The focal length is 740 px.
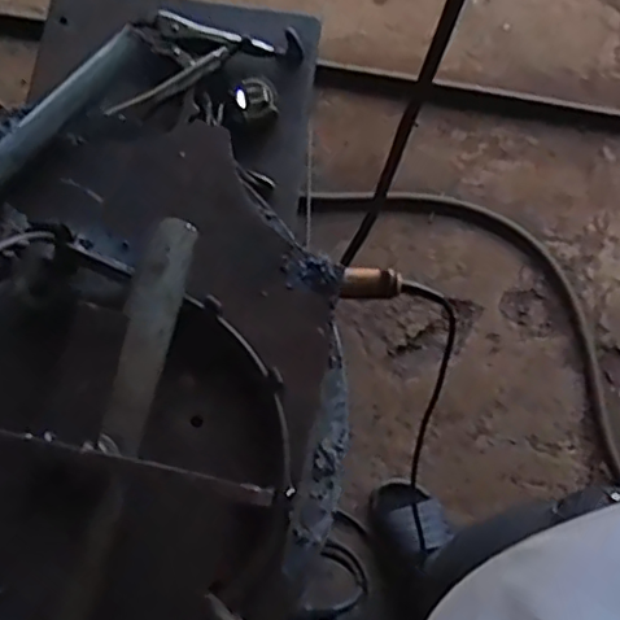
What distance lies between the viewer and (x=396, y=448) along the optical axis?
128.6cm

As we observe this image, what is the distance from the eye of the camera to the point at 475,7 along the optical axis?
158.1 centimetres

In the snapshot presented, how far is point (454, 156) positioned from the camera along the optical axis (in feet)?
4.742

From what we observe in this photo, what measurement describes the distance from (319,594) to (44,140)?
0.871 m

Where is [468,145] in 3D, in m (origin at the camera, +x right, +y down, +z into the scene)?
(0.309, -0.319, 1.449)

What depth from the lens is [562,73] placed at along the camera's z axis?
1498 millimetres

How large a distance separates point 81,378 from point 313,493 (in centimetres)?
17.1

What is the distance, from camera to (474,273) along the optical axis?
137.9 cm

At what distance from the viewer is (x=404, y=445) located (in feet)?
4.218

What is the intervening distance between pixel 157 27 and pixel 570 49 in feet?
3.243

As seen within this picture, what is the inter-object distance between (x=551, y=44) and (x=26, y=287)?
1.358 metres

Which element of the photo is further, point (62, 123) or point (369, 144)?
point (369, 144)

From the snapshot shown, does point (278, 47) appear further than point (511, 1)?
No

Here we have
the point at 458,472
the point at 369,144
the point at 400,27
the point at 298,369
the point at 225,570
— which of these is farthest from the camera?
the point at 400,27

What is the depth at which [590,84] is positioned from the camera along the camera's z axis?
1.481 metres

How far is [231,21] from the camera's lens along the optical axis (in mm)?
868

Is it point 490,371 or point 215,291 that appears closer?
point 215,291

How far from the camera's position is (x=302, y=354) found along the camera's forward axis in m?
0.471

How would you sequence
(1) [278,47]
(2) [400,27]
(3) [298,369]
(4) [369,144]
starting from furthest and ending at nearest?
(2) [400,27] → (4) [369,144] → (1) [278,47] → (3) [298,369]

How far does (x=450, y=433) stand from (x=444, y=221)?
398 mm

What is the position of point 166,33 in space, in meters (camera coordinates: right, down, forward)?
(-0.168, -0.323, 0.864)

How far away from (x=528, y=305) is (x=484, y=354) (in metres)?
0.128

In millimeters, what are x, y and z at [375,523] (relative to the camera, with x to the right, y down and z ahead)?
(110, 359, 1235)
